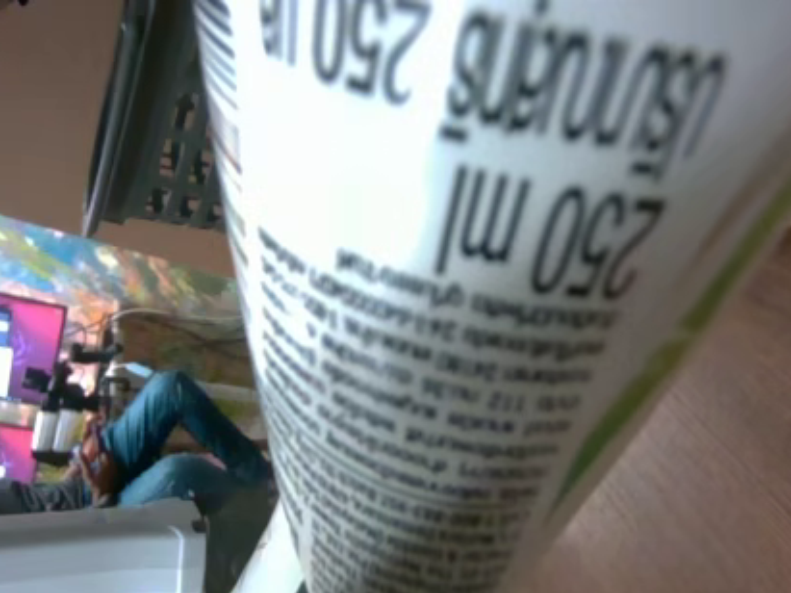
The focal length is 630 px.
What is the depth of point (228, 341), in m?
2.588
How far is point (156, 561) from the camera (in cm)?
43.3
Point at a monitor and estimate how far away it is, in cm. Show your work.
Pixel: (12, 324)
Edge pixels: (0, 397), (15, 296)
Span in pixels = sqrt((15 - 0)**2 + (397 - 296)**2) = 102 px
True span ~ 39.6 cm
Distance from the camera = focal length * true span / span in pixels = 630 * 39.6 / 102 = 244.6 cm
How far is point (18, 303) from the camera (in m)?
2.392
